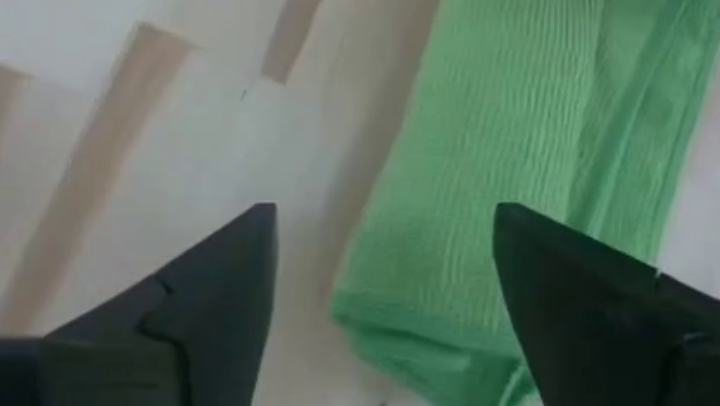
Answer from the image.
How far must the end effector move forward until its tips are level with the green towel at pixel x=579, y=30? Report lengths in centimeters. 9.3 centimeters
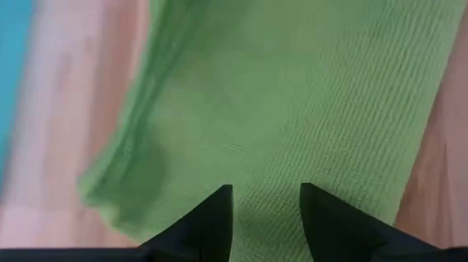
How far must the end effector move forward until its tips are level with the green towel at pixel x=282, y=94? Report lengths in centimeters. 3.4 centimeters
